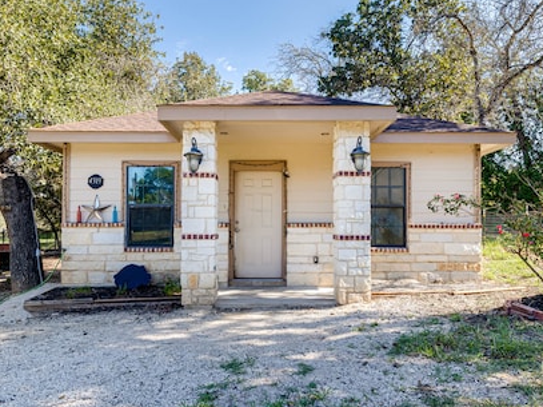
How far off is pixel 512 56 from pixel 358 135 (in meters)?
9.06

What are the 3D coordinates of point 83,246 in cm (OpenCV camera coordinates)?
(-335, 76, 688)

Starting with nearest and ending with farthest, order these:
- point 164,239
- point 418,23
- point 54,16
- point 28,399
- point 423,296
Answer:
point 28,399 < point 423,296 < point 164,239 < point 54,16 < point 418,23

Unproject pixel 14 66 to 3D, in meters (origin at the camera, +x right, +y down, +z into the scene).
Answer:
(-4.66, -2.48, 7.08)

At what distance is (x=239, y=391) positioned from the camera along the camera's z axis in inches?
114

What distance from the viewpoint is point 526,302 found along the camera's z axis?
4.82 meters

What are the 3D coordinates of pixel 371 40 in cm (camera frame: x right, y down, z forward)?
(384, -623, 1503)

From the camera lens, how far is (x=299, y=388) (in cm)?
292

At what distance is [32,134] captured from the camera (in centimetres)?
654

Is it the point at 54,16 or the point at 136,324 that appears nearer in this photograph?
the point at 136,324

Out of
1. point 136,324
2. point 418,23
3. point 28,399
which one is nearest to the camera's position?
point 28,399

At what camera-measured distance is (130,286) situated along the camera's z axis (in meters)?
6.46

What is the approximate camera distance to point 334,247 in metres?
5.60

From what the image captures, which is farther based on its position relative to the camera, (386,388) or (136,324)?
(136,324)

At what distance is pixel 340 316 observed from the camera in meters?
4.98

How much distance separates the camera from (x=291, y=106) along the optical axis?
5.28 meters

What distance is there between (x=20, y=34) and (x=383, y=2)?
12.6m

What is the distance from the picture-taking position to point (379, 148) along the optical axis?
23.4ft

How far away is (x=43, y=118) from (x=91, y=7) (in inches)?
261

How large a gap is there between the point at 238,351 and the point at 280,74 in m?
13.7

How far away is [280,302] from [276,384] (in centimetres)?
268

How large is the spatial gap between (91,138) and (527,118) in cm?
1726

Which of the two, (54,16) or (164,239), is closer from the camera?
(164,239)
